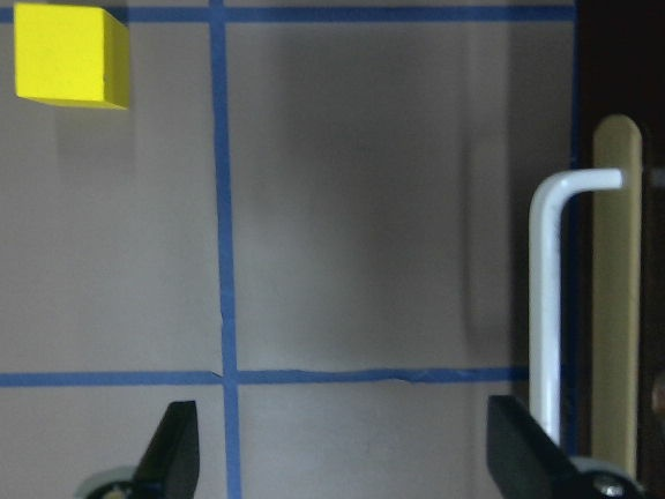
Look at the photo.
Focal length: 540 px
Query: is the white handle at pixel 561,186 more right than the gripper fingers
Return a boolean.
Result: true
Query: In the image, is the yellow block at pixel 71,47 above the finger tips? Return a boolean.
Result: True.
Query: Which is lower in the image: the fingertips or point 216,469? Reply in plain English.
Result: Point 216,469 is lower in the image.
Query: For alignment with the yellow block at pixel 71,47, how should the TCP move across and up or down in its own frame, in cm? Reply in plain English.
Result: To line the gripper up with the yellow block at pixel 71,47 in its own frame, it should move 14 centimeters to the left and 14 centimeters up.
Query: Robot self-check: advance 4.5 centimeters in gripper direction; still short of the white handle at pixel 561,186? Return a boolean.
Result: true
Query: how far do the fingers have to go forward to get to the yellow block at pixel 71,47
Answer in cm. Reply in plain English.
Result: To be level with the yellow block at pixel 71,47, the gripper must still advance 15 centimeters.
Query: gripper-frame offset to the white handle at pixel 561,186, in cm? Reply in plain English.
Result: In the gripper's frame, the offset from the fingertips to the white handle at pixel 561,186 is 9 centimeters to the right, 7 centimeters up and 6 centimeters forward.
